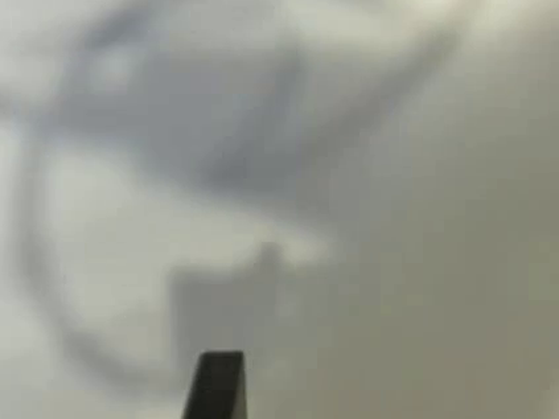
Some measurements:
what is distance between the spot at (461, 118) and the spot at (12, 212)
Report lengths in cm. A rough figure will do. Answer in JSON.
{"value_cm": 16}
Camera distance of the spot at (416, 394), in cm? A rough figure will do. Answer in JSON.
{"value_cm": 35}
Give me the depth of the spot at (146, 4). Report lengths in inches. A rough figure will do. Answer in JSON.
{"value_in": 12}
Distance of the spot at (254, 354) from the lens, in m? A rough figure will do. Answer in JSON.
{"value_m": 0.34}
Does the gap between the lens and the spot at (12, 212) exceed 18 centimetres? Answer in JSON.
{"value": true}
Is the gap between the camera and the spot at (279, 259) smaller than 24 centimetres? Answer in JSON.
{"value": false}
